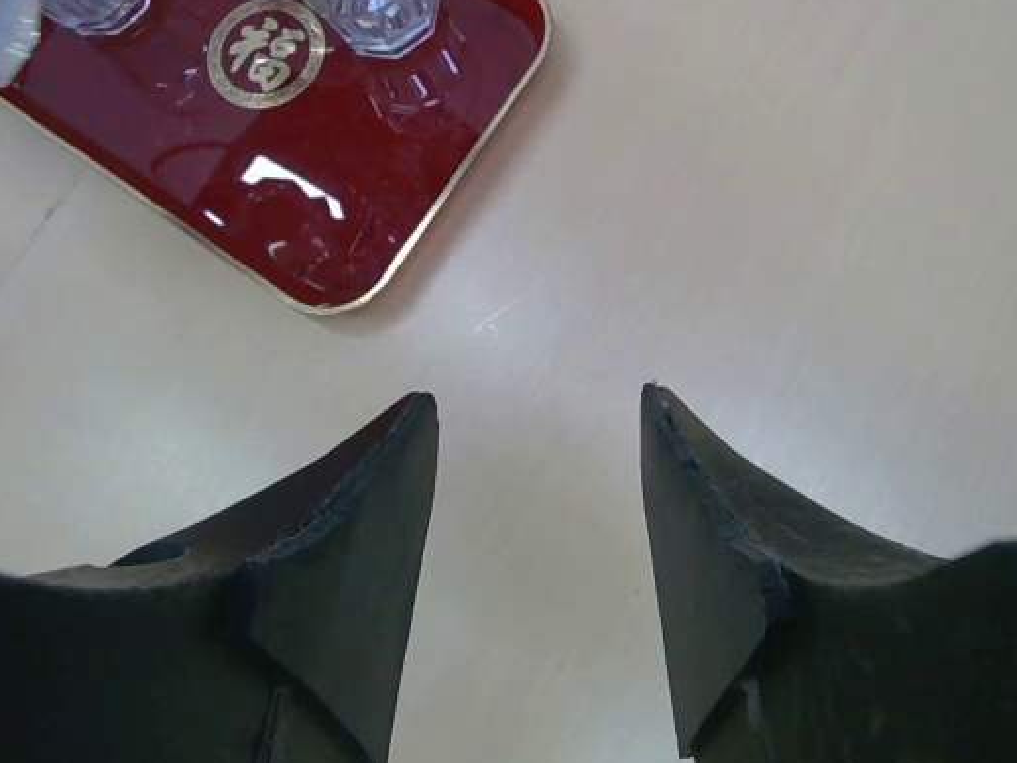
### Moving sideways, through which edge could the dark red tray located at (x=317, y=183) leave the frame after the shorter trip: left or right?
Left

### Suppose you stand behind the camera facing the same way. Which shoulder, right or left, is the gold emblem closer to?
Left

